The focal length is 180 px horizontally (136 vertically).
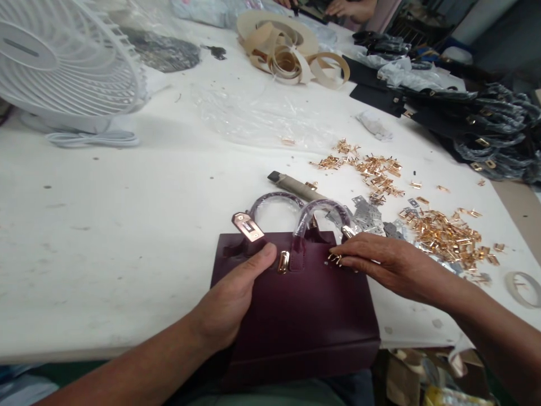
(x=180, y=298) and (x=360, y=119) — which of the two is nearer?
(x=180, y=298)

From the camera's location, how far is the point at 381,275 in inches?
7.15

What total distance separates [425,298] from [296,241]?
16.0 cm

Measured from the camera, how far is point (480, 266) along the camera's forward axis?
11.26 inches

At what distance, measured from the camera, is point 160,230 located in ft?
0.967

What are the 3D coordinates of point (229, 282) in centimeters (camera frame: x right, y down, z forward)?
(-3.6, 9.9, 17.8)

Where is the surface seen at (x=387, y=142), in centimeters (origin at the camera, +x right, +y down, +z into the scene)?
(33.0, -23.1, 44.7)

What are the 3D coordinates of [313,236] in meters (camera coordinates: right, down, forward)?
(0.072, 0.074, 0.285)

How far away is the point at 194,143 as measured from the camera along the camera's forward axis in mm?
375

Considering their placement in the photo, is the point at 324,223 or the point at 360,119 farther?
the point at 360,119

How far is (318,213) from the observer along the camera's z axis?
31.7 cm

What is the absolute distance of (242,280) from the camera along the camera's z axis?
0.581ft

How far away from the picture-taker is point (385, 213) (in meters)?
0.331

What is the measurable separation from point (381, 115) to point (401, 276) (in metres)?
0.641

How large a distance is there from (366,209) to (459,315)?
23.4cm

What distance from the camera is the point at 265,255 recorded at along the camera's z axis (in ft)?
0.606

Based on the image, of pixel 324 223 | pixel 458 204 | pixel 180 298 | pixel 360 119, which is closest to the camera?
pixel 180 298

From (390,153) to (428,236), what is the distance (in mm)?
303

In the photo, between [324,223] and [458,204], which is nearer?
[324,223]

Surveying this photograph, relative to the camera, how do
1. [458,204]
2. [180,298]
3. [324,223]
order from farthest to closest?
[458,204], [324,223], [180,298]

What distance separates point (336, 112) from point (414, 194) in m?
0.379

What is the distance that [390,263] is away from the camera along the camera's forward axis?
17.1cm

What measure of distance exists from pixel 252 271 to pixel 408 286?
16.6cm
